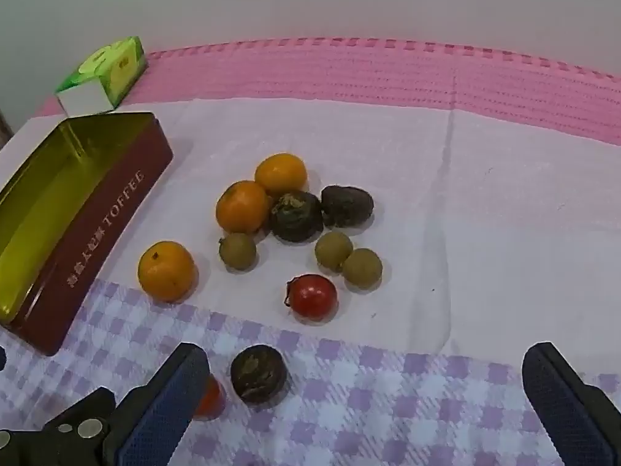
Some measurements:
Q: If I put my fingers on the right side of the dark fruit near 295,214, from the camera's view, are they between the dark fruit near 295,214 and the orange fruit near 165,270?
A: no
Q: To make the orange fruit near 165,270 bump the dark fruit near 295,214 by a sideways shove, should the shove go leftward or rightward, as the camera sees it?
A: rightward
